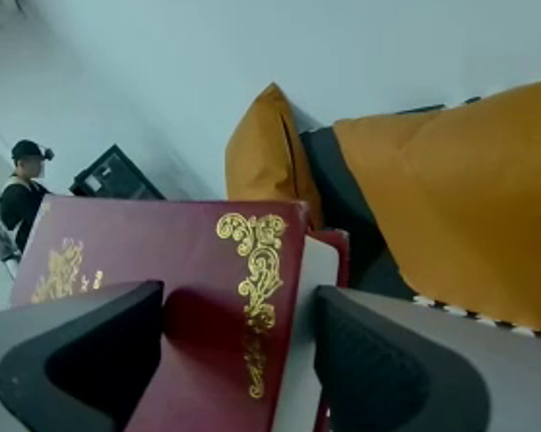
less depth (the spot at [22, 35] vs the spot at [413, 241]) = spot at [413, 241]
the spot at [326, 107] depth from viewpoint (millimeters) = 671
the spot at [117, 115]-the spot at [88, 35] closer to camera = spot at [88, 35]
